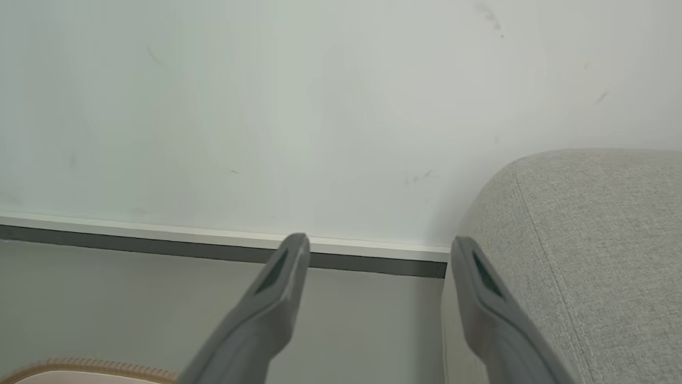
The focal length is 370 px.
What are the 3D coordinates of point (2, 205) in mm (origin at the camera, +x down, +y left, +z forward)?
(26, 646, 734)

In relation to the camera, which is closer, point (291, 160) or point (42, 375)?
point (42, 375)

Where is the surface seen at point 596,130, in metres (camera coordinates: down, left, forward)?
(-0.085, -0.342, 0.452)

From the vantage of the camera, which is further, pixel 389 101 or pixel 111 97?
pixel 111 97

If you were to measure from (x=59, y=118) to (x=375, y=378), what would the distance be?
62.1 centimetres

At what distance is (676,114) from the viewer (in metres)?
0.42

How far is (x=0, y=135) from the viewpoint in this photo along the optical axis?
639mm

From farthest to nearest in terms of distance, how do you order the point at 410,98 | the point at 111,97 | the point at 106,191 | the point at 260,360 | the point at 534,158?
1. the point at 106,191
2. the point at 111,97
3. the point at 410,98
4. the point at 534,158
5. the point at 260,360

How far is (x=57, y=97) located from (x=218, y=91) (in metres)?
0.26

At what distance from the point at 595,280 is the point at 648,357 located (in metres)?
0.06

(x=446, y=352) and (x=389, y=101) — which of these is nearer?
(x=446, y=352)

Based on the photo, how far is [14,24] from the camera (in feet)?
1.72

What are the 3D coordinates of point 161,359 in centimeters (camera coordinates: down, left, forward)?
(25.0, 26.7, 54.1)

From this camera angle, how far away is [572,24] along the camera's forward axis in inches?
15.59

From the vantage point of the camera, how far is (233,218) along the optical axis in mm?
653

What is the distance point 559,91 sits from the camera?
436 mm

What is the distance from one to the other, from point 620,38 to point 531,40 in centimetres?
10.3

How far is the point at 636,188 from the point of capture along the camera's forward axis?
254mm

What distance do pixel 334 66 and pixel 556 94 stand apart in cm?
28.7

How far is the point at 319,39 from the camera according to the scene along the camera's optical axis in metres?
0.46

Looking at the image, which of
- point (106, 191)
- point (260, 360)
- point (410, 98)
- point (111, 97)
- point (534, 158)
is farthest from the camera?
point (106, 191)

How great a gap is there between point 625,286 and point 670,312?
0.03 meters

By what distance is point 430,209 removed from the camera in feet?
1.87
